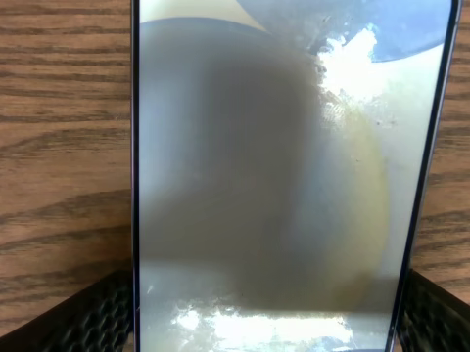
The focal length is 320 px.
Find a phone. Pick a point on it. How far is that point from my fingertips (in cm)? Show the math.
Where the fingertips would meet: pixel (254, 289), depth ≈ 9.5 cm
Phone: pixel (288, 88), depth ≈ 7.5 cm
Forward = object depth - fingertip depth = 7.5 - 9.5 = -2.0 cm
Right of the fingertips ≈ 0.8 cm
Down from the fingertips ≈ -5.4 cm
Total distance = √(forward² + right² + down²) = √((-2.0)² + 0.8² + (-5.4)²) = 5.8 cm
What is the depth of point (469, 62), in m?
0.08
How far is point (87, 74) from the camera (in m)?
0.08
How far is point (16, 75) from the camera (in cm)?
8.3
